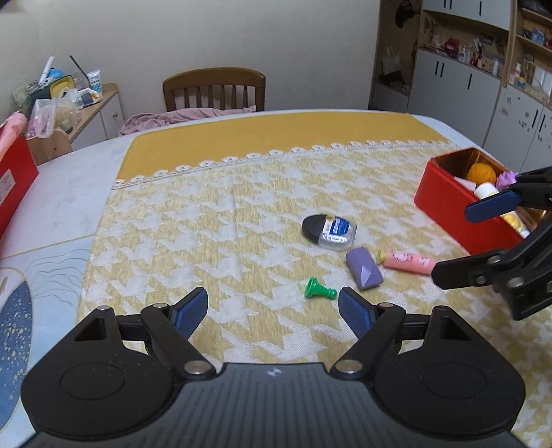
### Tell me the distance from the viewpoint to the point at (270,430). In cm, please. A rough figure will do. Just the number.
4

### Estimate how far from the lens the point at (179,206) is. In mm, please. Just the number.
289

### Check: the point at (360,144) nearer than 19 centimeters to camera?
No

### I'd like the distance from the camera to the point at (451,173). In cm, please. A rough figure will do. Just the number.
33

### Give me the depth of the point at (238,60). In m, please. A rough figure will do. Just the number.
0.95

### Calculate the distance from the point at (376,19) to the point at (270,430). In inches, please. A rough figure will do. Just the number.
61

